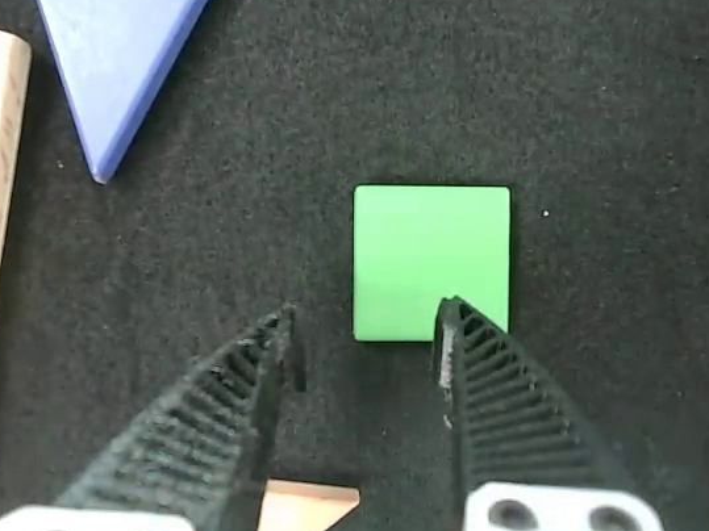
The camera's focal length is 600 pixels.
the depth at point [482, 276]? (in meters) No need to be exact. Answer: 0.14 m
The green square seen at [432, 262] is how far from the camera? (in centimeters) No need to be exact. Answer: 14 cm
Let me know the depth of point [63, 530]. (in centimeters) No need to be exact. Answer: 7 cm
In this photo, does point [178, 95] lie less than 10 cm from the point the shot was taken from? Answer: no
